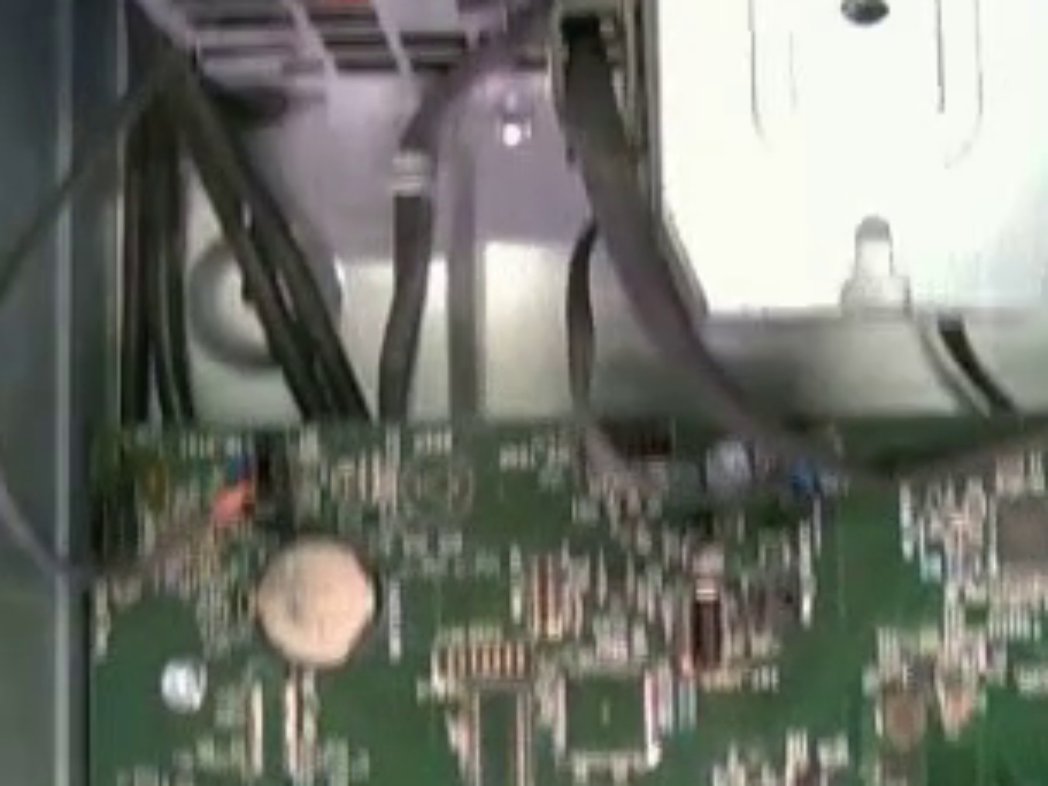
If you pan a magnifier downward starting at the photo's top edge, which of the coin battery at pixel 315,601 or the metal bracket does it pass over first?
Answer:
the metal bracket
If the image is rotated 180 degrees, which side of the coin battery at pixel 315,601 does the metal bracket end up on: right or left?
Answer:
left
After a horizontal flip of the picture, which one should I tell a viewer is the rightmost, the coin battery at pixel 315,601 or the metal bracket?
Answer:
the coin battery
